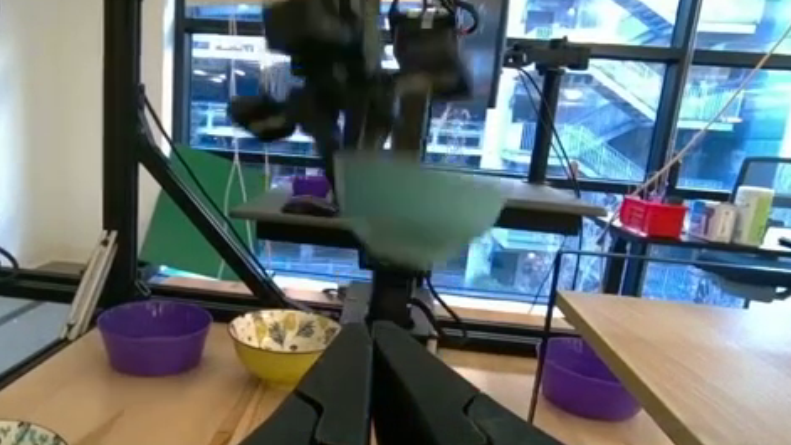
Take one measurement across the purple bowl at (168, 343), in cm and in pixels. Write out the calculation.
Physical span ~ 10.3 cm
Edge pixels: (103, 338), (205, 338)
Span in pixels = 205 - 103 = 102 px
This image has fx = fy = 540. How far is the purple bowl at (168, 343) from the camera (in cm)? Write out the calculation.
Depth = focal length * physical span / span in pixels = 540 * 10.3 / 102 = 54.5 cm
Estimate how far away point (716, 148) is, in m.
3.230
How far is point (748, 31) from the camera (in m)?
3.131
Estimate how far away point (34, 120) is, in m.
3.205
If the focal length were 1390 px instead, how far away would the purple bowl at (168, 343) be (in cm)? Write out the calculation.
Depth = focal length * physical span / span in pixels = 1390 * 10.3 / 102 = 140.4 cm
